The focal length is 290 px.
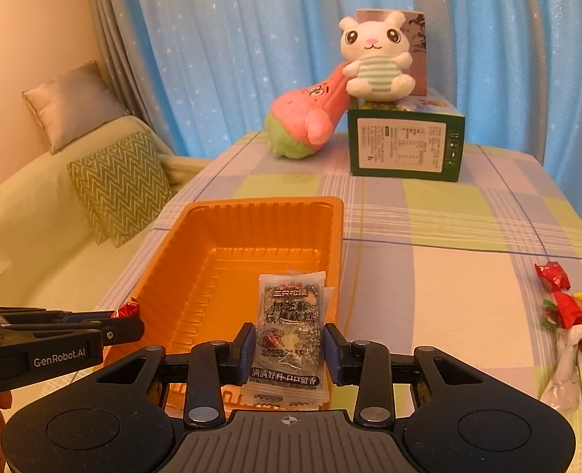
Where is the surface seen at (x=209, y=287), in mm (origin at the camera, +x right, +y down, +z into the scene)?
(-103, 64, 356)

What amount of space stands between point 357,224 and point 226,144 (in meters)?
0.99

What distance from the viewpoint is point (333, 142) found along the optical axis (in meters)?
0.65

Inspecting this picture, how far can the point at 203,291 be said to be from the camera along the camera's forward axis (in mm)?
351

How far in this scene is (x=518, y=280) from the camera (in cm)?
28.9

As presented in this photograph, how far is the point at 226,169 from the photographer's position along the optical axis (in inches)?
24.08

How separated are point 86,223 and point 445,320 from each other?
1.35 meters

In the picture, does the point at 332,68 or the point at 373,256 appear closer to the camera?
the point at 373,256

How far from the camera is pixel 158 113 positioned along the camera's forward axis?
4.077ft

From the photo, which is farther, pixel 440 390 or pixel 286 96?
pixel 286 96

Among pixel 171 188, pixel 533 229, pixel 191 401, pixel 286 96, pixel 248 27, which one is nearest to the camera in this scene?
pixel 191 401

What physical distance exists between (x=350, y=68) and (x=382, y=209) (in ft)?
0.84

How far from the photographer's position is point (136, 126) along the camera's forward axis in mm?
1189

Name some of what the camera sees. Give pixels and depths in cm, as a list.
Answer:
- checked tablecloth (427, 279): 32.0 cm

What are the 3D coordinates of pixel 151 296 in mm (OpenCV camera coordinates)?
(-153, 64, 291)

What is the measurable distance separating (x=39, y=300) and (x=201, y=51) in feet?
3.96

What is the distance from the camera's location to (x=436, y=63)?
1.810 feet

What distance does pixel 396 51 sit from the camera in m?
0.40
